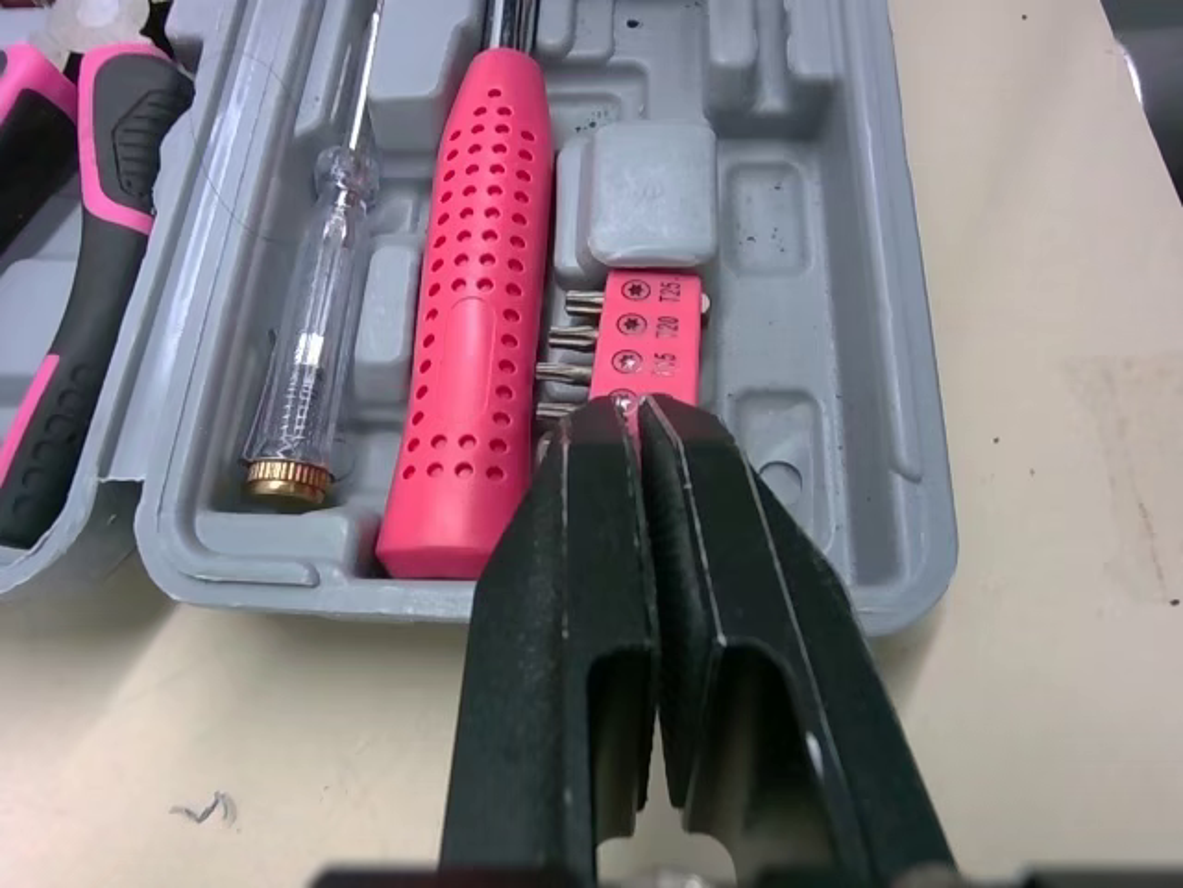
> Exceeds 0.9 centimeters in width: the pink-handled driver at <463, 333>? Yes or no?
Yes.
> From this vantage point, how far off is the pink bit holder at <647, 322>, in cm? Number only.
11.6
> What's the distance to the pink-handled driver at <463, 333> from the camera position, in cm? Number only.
11.6
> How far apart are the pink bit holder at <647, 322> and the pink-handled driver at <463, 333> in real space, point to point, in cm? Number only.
3.0
